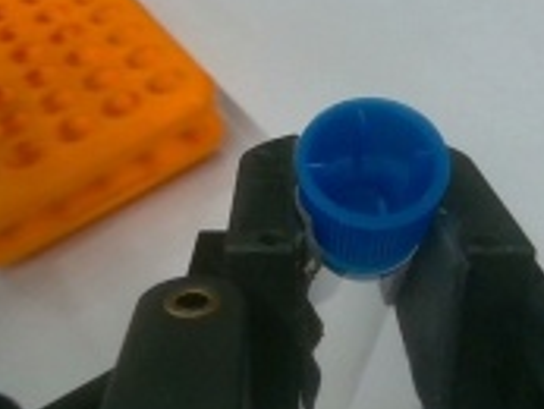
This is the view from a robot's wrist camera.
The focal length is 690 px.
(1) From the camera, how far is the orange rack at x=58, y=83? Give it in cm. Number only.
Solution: 31.1
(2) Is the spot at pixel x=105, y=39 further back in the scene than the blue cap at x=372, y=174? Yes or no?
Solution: Yes.
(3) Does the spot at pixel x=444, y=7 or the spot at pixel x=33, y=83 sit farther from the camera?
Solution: spot at pixel x=444, y=7
